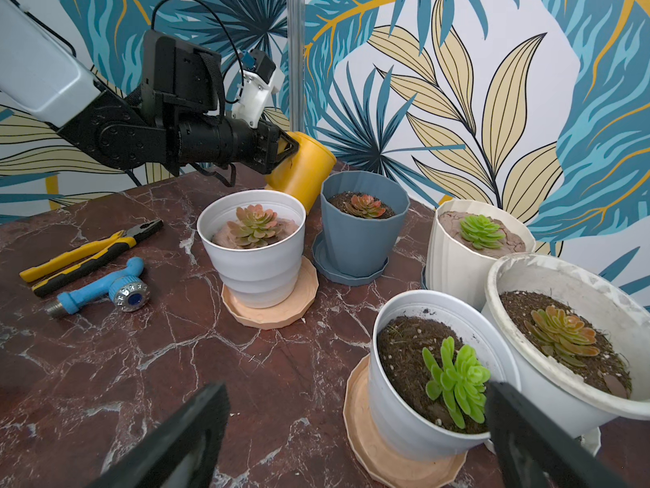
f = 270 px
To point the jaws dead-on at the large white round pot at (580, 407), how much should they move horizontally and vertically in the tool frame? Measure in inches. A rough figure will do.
right: 8 and down: 5
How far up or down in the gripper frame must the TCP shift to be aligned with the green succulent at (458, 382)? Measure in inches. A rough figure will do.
down: 5
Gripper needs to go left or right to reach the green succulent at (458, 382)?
right
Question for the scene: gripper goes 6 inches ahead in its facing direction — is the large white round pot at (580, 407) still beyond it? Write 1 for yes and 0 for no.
0
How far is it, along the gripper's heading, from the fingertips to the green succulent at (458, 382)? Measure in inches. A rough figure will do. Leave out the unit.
4
